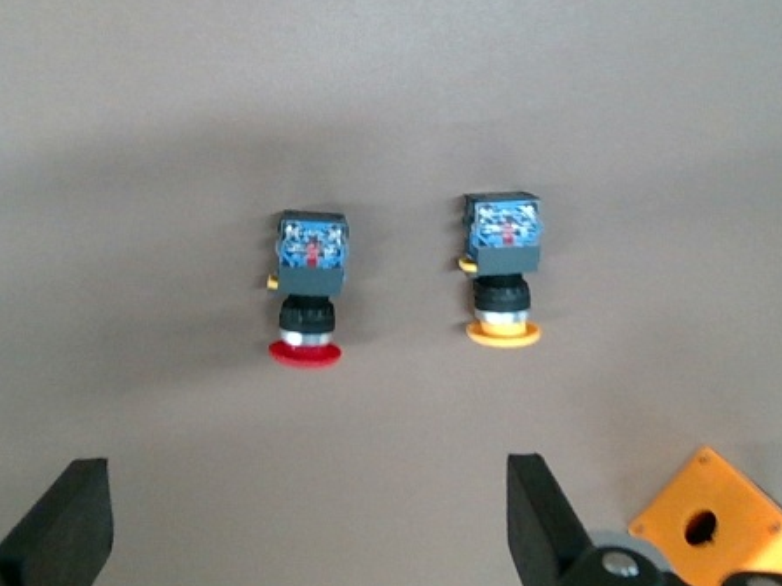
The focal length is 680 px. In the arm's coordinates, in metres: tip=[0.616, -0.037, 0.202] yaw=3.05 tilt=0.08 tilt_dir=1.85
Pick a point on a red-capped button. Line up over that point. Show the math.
Red-capped button: pixel (308, 292)
Spot straight below the gripper: (317, 276)
Error right in the image: about -0.005 m
Error up in the image: about -0.009 m
Image right, in the arm's axes = (cos(yaw), sin(yaw)) = (cos(3.05), sin(3.05)) = (-0.996, 0.091)
Image up, in the arm's axes = (-sin(yaw), cos(yaw)) = (-0.091, -0.996)
Move = error right * image right + error up * image up = -0.005 * (-0.996, 0.091) + (-0.009) * (-0.091, -0.996) = (0.006, 0.009) m
Target = tip + move = (0.616, -0.037) + (0.006, 0.009) = (0.622, -0.028) m
Length of the move = sqrt(0.006^2 + 0.009^2) = 0.011 m
Lined up already (within 0.02 m)? 0.011 < 0.02, so yes
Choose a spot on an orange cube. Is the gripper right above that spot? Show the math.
Orange cube: pixel (733, 534)
Spot straight below the gripper: (317, 276)
Error right in the image: about 0.213 m
Error up in the image: about -0.138 m
Image right, in the arm's axes = (cos(yaw), sin(yaw)) = (cos(3.05), sin(3.05)) = (-0.996, 0.091)
Image up, in the arm's axes = (-sin(yaw), cos(yaw)) = (-0.091, -0.996)
Move = error right * image right + error up * image up = 0.213 * (-0.996, 0.091) + (-0.138) * (-0.091, -0.996) = (-0.200, 0.157) m
Target = tip + move = (0.616, -0.037) + (-0.200, 0.157) = (0.416, 0.120) m
Length of the move = sqrt((-0.200)^2 + 0.157^2) = 0.254 m
Lined up (within 0.02 m)? 0.254 >= 0.02, so no
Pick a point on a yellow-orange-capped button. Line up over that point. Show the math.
Yellow-orange-capped button: pixel (503, 276)
Spot straight below the gripper: (317, 276)
Error right in the image: about 0.095 m
Error up in the image: about -0.003 m
Image right, in the arm's axes = (cos(yaw), sin(yaw)) = (cos(3.05), sin(3.05)) = (-0.996, 0.091)
Image up, in the arm's axes = (-sin(yaw), cos(yaw)) = (-0.091, -0.996)
Move = error right * image right + error up * image up = 0.095 * (-0.996, 0.091) + (-0.003) * (-0.091, -0.996) = (-0.094, 0.012) m
Target = tip + move = (0.616, -0.037) + (-0.094, 0.012) = (0.522, -0.025) m
Length of the move = sqrt((-0.094)^2 + 0.012^2) = 0.095 m
Lined up already (within 0.02 m)? 0.095 >= 0.02, so no
